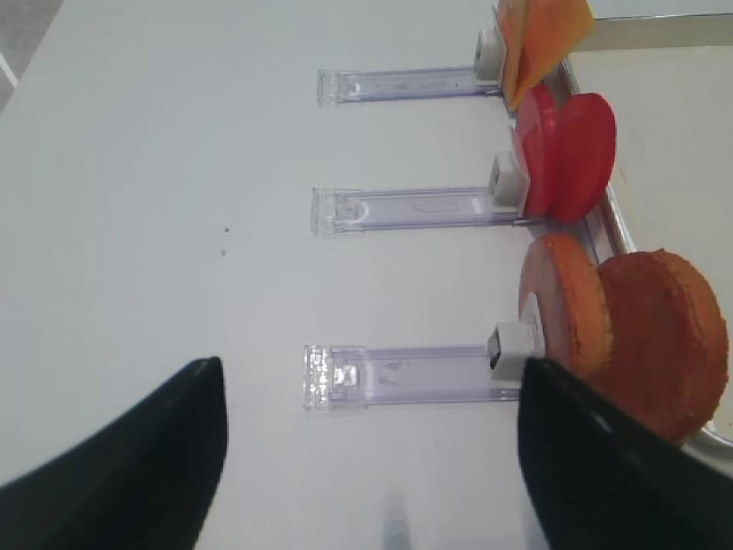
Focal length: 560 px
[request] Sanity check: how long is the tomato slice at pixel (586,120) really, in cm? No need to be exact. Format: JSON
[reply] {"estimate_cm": 8}
